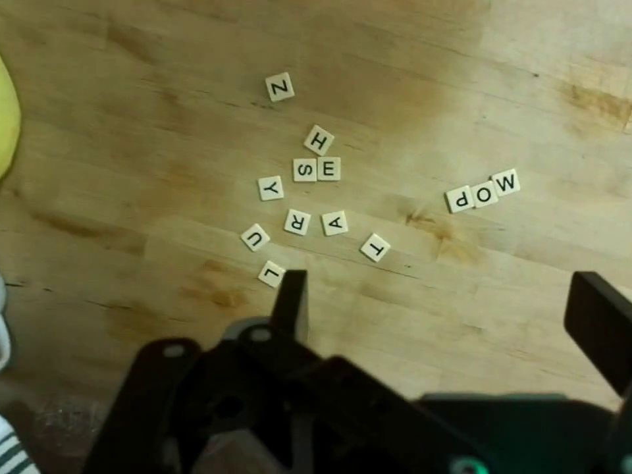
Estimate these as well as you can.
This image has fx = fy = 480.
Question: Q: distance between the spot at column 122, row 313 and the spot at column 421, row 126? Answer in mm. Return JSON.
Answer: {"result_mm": 313}

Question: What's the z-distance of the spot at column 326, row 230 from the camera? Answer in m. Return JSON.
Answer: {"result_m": 0.404}

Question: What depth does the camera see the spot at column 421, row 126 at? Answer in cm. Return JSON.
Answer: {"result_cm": 37.6}

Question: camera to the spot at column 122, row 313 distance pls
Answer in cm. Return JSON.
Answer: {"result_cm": 45.2}

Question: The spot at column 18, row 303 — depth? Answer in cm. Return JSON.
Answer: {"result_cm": 46.3}

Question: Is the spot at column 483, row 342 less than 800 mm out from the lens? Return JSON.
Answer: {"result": true}

